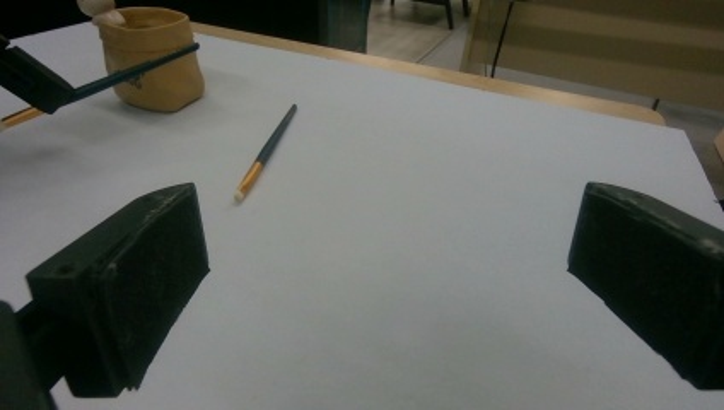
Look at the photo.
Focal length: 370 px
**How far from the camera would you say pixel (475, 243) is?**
0.237 meters.

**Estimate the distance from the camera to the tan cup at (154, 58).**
0.320 meters.

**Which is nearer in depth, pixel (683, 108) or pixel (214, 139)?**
Pixel (214, 139).

